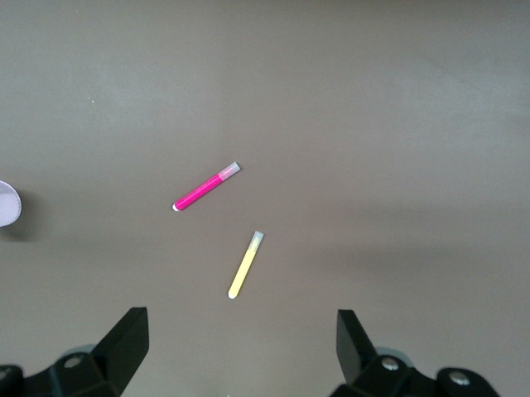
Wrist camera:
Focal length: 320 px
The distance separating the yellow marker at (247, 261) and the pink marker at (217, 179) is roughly 15.4 centimetres.
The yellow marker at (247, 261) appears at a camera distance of 57.0 centimetres.
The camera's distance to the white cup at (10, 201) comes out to 53.8 centimetres.
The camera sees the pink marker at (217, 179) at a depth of 54.1 centimetres.
